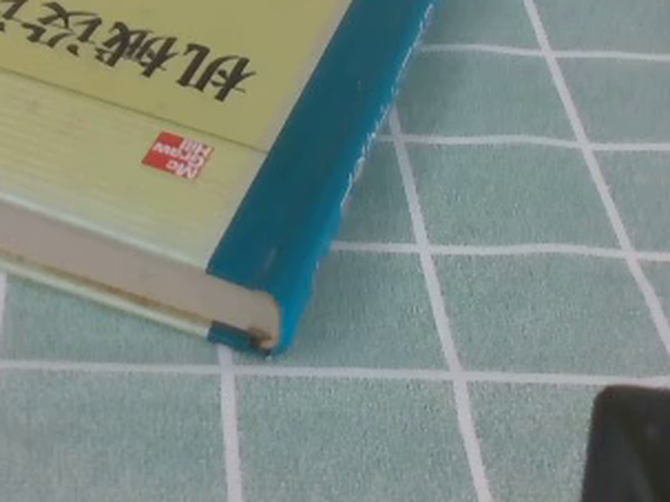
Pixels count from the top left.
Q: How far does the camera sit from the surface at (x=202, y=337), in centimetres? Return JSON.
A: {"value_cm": 28.2}
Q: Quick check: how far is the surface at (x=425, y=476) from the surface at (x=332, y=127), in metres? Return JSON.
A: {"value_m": 0.082}
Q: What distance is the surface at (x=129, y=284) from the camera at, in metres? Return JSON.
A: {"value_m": 0.279}
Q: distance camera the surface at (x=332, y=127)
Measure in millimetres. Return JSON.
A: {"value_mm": 303}
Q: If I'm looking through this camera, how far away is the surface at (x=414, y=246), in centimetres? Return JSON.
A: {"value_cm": 31.1}
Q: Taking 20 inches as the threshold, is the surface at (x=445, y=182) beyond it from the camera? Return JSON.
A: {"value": false}
